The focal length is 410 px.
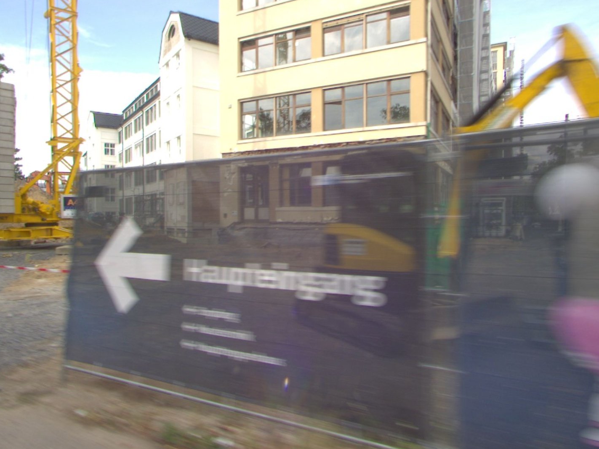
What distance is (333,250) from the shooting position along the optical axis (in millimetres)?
2703

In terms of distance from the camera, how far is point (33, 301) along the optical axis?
794 cm

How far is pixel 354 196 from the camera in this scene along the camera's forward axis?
269cm

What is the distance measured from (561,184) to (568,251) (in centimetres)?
34

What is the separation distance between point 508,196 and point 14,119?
19.4 metres

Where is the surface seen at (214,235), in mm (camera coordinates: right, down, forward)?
(-662, 85, 3206)

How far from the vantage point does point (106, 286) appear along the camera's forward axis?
3.76 m

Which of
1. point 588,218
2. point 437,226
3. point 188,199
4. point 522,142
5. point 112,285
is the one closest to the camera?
point 588,218

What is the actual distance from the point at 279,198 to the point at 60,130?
753 inches

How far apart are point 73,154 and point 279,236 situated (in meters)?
19.8

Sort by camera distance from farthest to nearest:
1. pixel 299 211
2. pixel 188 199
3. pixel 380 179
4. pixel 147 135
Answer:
pixel 147 135 → pixel 188 199 → pixel 299 211 → pixel 380 179

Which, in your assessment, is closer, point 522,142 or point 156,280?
point 522,142

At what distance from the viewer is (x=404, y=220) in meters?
2.53

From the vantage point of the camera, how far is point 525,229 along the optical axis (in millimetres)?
2224

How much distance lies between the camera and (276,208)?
296 cm

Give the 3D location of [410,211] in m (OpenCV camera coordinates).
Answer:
(0.67, -0.07, 2.50)

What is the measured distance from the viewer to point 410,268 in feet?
8.19

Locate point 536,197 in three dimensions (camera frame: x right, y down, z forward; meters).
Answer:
(1.26, -0.14, 2.21)

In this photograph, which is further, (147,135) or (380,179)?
(147,135)

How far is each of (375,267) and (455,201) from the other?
0.61 m

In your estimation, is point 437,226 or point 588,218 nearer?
point 588,218

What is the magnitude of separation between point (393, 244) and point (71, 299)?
769 cm

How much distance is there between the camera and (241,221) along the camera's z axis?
10.1 ft
